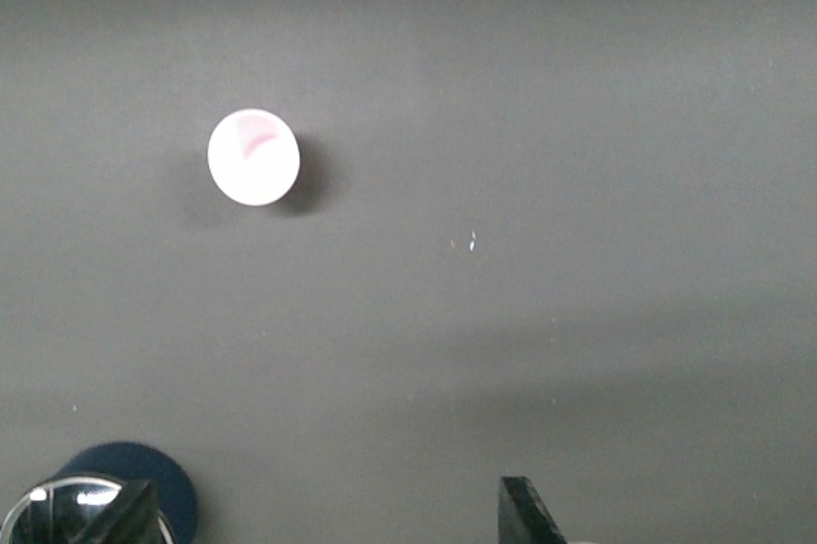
wrist-cam vertical offset from the gripper's centerline to the pink cup: 15 centimetres up.
fingertip advance needed to reach the pink cup: 38 centimetres.
left or right from the jaws to the pink cup: Left.
